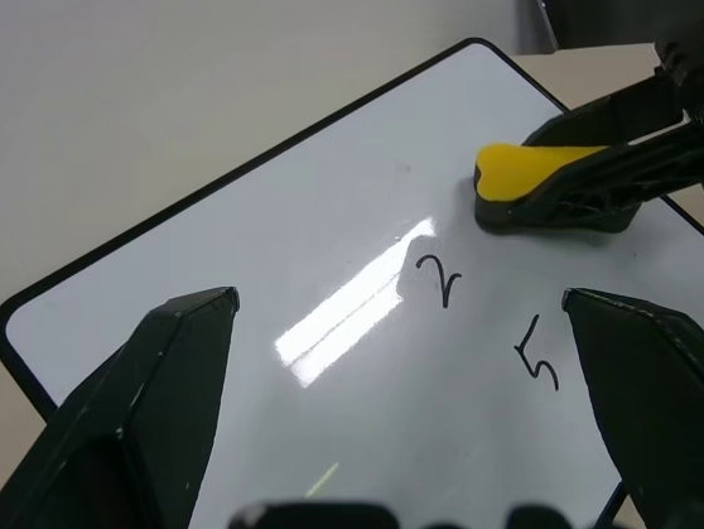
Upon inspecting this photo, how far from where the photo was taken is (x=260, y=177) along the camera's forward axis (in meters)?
0.21

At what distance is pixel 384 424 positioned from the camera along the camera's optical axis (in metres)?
0.17

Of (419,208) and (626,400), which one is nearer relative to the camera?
(626,400)

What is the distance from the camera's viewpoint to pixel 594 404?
94 millimetres

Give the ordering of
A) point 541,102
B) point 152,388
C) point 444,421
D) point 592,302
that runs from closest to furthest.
point 152,388 < point 592,302 < point 444,421 < point 541,102

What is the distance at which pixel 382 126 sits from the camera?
0.778 feet

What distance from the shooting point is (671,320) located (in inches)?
2.94

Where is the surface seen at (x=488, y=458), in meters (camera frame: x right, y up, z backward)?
(0.047, -0.067, -0.170)

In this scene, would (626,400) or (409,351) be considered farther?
(409,351)

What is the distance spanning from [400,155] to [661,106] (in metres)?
0.11

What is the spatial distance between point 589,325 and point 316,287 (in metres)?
0.12

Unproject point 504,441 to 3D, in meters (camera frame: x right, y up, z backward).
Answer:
(0.053, -0.062, -0.173)

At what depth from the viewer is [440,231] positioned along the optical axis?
8.42 inches

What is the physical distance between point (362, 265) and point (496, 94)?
0.13m

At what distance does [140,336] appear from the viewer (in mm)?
73

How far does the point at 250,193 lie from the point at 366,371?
87mm

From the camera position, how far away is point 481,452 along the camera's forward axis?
6.72 inches

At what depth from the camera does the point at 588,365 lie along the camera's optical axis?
3.81 inches

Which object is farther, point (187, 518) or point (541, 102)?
point (541, 102)

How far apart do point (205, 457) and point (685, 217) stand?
25.4 centimetres

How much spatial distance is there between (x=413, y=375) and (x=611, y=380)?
10.0cm

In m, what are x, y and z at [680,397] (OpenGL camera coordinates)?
(0.046, -0.019, -0.069)

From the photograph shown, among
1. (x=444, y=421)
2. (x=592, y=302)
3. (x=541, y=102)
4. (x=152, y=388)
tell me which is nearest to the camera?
(x=152, y=388)
